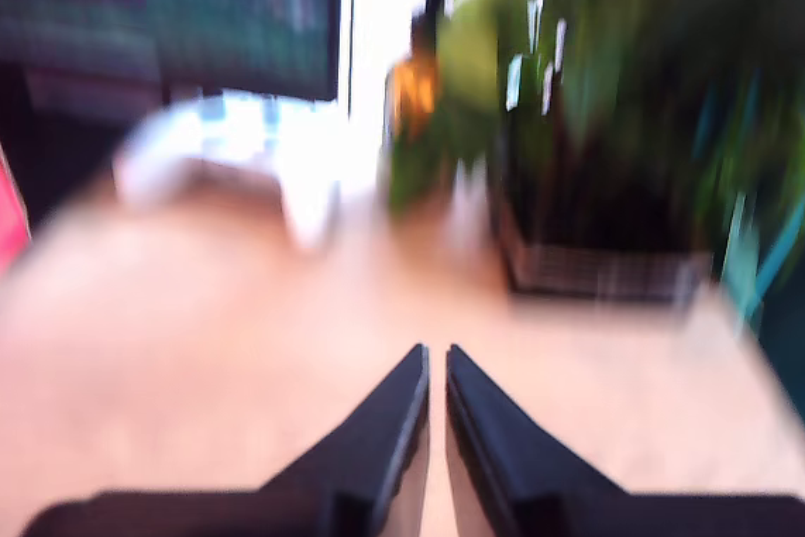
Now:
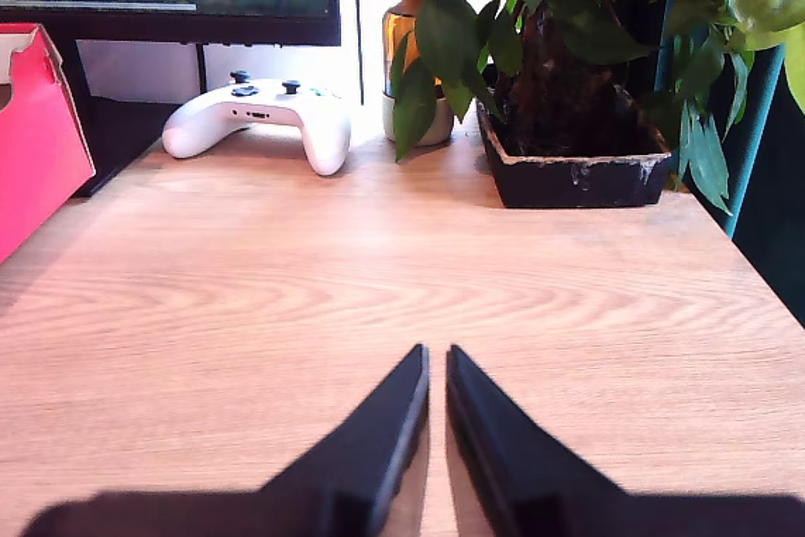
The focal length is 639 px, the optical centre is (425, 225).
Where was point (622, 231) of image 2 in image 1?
[643, 356]
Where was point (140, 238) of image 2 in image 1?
[83, 333]
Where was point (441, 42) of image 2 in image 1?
[459, 128]
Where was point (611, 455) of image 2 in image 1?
out of view
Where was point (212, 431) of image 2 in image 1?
out of view
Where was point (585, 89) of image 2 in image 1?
[615, 175]
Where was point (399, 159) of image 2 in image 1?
[393, 222]
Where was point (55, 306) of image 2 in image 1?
out of view
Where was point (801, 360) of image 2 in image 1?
out of view
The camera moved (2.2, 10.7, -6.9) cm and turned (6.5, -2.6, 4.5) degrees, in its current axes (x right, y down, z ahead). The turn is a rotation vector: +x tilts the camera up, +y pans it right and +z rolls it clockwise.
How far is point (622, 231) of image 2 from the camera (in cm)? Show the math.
In image 1: (643, 356)
Lens distortion: small
Corrected for the turn = (643, 356) rotated by (-6.5, 2.6, -4.5) degrees = (696, 417)
Disparity in y = 417 - 231 = 186 px
Pixels from centre = 417 - 225 = 192 px
Depth = (focal length * move down - pixels from centre * move ahead) / disparity = (639 * 10.7 - 192 * (-6.9)) / 186 = (6837.3 - (-1324.8)) / 186 = 8162.1 / 186 = 43.9 cm
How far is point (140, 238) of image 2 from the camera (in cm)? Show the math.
In image 1: (83, 333)
Lens distortion: small
Corrected for the turn = (83, 333) rotated by (-6.5, 2.6, -4.5) degrees = (123, 432)
Disparity in y = 432 - 238 = 194 px
Pixels from centre = 432 - 225 = 207 px
Depth = (focal length * move down - pixels from centre * move ahead) / disparity = (639 * 10.7 - 207 * (-6.9)) / 194 = (6837.3 - (-1428.3)) / 194 = 8265.6 / 194 = 42.6 cm
